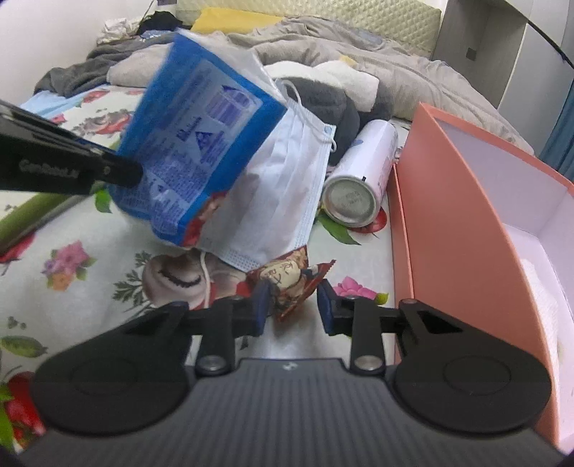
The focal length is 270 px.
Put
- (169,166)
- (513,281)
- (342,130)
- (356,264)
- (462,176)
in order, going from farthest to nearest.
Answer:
(342,130) → (356,264) → (169,166) → (462,176) → (513,281)

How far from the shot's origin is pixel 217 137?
0.15 metres

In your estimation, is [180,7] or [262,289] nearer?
[262,289]

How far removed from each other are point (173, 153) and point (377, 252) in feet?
0.64

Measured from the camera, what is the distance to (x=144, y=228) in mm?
218

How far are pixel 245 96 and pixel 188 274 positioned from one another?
136 millimetres

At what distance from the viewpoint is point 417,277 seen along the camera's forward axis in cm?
17.6

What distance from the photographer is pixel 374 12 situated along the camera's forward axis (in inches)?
50.33

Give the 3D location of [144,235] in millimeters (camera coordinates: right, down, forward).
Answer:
(-132, 12, 213)

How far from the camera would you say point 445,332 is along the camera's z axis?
0.226ft

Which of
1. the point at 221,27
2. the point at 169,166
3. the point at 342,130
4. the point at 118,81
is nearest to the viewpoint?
the point at 169,166

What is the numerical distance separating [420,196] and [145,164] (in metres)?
0.22

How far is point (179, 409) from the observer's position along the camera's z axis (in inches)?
1.54

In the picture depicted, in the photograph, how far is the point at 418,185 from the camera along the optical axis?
8.60 inches

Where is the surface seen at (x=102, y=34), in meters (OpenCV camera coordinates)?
(-1.239, -1.224, 1.060)

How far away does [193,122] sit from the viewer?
0.15 metres

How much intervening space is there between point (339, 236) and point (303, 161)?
0.08 meters

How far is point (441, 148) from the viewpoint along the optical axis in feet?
0.59

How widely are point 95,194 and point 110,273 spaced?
0.12m

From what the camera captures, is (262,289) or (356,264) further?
(356,264)

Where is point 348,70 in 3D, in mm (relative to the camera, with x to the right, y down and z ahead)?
(86, -231, 351)

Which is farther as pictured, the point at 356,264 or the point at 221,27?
the point at 221,27

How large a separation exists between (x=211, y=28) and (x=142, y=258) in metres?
1.55
